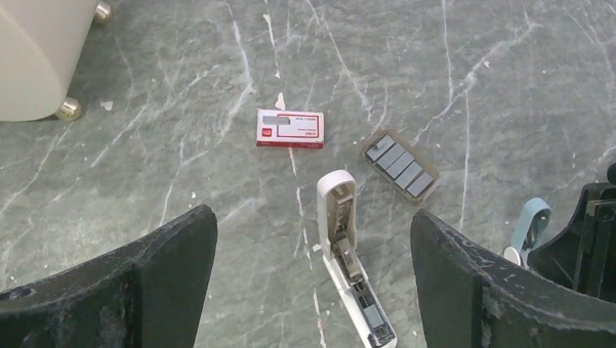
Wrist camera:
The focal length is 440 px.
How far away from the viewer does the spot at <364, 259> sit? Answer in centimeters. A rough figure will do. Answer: around 42 cm
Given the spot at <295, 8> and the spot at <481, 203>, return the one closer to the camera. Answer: the spot at <481, 203>
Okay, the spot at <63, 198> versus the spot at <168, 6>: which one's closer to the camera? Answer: the spot at <63, 198>
